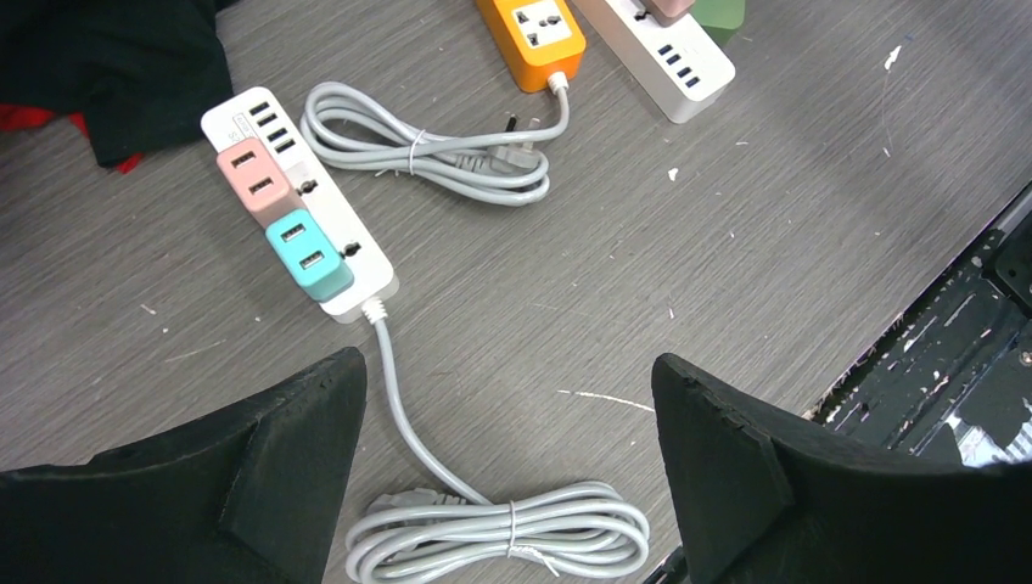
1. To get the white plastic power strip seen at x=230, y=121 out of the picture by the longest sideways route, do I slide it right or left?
right
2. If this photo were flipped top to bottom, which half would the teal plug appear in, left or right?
left
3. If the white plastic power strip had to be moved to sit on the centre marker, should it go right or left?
right
